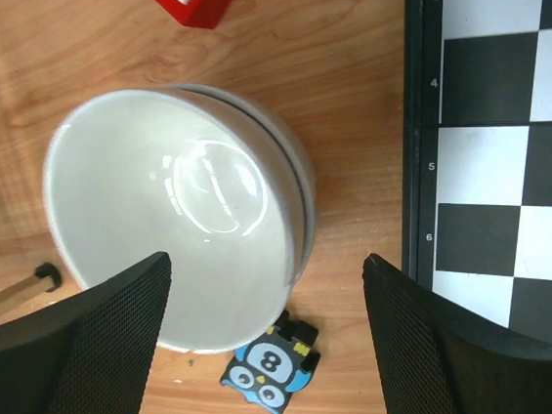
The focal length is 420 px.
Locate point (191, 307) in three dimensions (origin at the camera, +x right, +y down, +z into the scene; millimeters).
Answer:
(-41, 48, 203)

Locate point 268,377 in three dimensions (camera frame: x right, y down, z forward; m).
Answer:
(-0.005, 0.110, 0.270)

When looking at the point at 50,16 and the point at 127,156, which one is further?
the point at 50,16

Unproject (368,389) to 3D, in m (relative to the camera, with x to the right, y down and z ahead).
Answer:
(0.060, 0.117, 0.269)

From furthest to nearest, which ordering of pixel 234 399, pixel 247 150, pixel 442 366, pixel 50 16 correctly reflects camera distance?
pixel 234 399
pixel 50 16
pixel 247 150
pixel 442 366

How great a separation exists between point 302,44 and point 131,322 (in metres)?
0.16

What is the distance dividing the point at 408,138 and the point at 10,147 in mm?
286

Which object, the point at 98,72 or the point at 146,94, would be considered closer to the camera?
the point at 146,94

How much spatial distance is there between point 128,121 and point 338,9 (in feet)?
0.38

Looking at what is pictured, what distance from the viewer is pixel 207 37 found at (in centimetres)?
23.3

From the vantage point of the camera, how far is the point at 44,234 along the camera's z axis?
1.082ft

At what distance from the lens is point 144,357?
12.0 cm

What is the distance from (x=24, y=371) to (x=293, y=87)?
0.19m

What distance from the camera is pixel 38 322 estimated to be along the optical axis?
8.5 centimetres

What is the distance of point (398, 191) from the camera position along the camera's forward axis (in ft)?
0.73

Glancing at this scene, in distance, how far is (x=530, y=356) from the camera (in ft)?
0.20

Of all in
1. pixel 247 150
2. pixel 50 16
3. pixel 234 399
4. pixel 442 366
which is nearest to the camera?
pixel 442 366

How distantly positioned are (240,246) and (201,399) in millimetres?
169

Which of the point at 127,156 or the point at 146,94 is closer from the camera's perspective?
the point at 146,94

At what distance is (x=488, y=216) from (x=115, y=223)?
0.18 metres

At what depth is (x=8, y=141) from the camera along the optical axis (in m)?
0.31

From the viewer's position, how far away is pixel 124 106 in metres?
0.17

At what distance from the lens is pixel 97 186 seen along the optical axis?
193 millimetres
